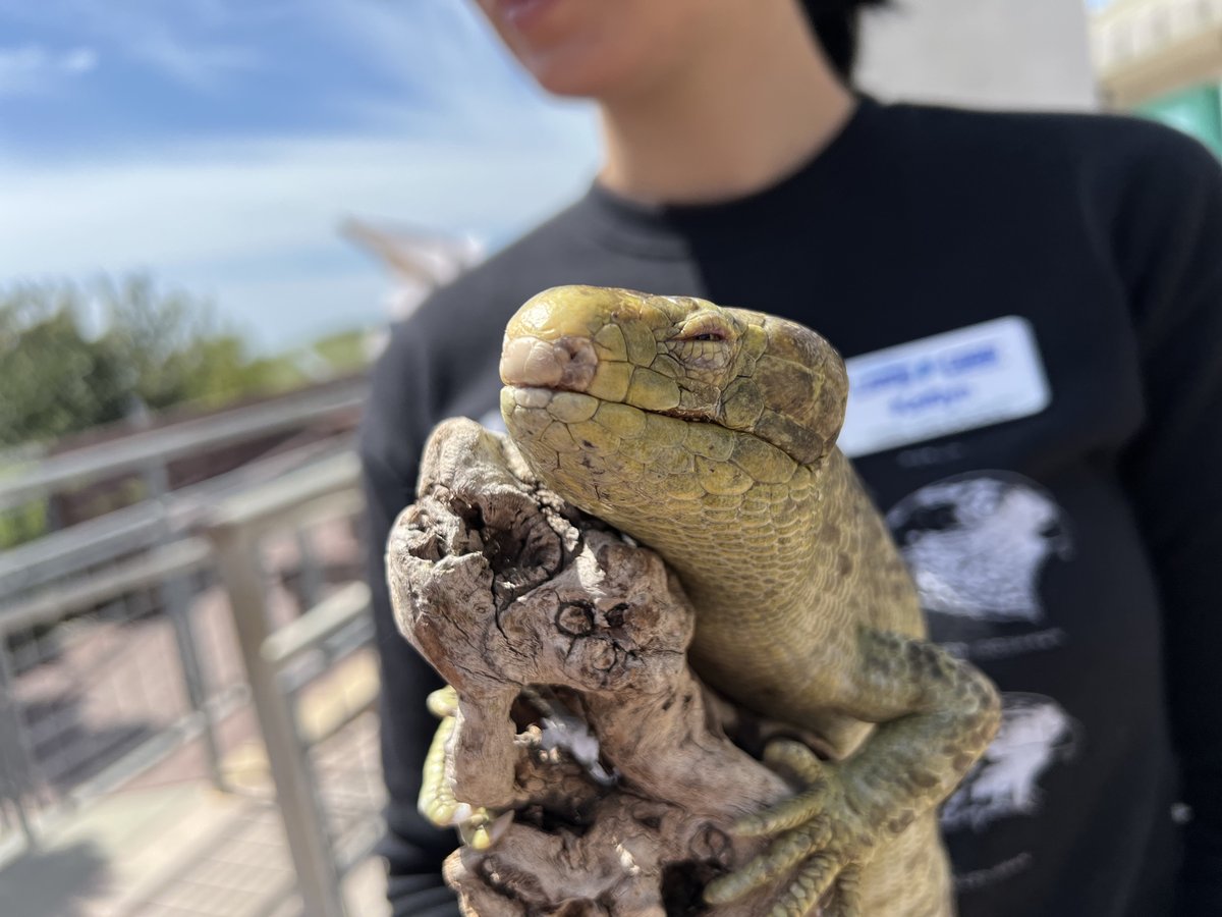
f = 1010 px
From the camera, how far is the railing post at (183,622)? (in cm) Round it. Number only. 247
